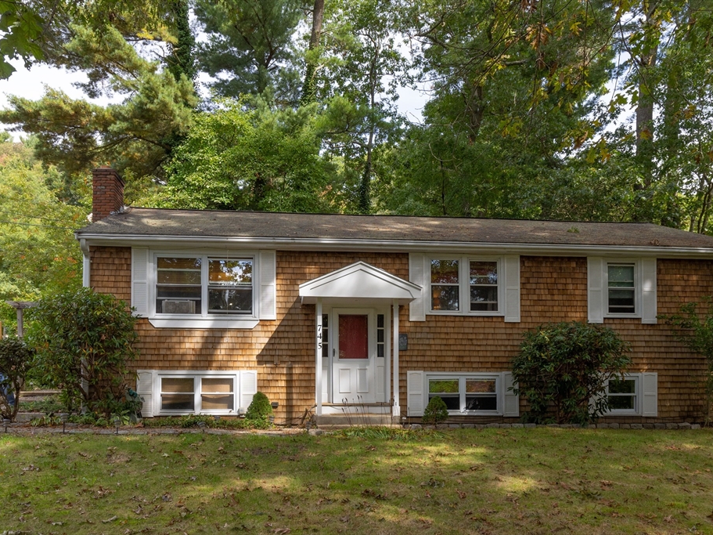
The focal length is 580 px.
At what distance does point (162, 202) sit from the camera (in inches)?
847

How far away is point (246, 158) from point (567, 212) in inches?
470

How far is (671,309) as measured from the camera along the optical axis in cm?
1211

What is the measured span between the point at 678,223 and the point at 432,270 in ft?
43.8

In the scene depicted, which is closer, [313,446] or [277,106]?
[313,446]

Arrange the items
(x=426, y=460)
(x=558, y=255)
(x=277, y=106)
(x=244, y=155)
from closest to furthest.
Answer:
(x=426, y=460), (x=558, y=255), (x=244, y=155), (x=277, y=106)

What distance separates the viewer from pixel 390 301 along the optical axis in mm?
11130

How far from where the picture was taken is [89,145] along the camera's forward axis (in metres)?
22.7

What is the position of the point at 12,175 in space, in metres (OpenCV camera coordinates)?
(-15.77, -4.20, 26.48)

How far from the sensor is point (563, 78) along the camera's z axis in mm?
6275

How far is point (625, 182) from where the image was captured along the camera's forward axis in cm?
1908

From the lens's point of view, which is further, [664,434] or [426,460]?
[664,434]

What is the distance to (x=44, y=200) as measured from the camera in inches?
1041

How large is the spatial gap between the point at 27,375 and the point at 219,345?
3411 millimetres

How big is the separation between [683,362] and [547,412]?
3.25 m

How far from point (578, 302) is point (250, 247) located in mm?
6789

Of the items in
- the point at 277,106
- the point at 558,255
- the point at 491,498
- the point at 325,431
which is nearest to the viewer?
the point at 491,498

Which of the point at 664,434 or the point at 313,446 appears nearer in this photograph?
the point at 313,446

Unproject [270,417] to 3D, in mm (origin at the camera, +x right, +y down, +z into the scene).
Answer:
(-1617, 2807, 10871)

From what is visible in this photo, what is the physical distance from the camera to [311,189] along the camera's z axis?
912 inches

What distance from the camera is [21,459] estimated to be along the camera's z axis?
765 cm

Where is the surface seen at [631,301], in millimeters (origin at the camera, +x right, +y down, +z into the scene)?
(5748, 719, 12137)

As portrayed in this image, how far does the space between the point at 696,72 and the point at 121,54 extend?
61.1 ft
